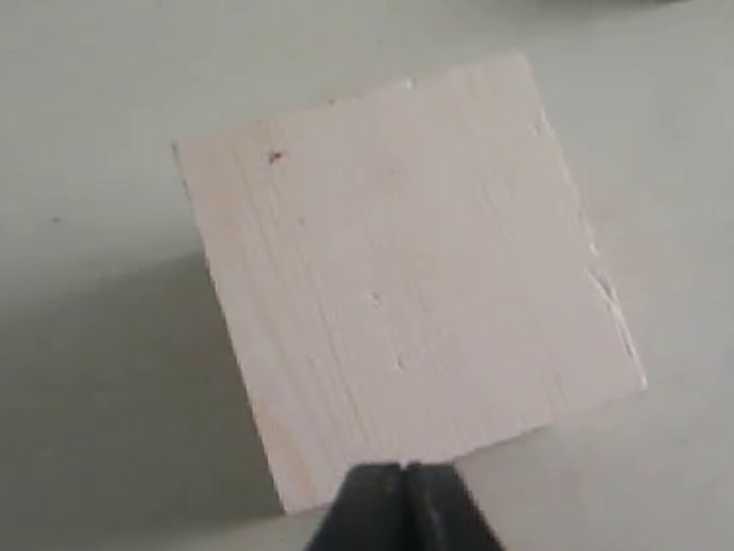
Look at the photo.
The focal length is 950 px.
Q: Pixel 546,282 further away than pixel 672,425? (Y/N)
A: N
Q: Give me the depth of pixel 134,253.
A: 275 mm
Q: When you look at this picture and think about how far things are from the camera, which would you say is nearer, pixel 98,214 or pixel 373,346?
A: pixel 373,346
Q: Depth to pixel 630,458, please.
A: 270 mm
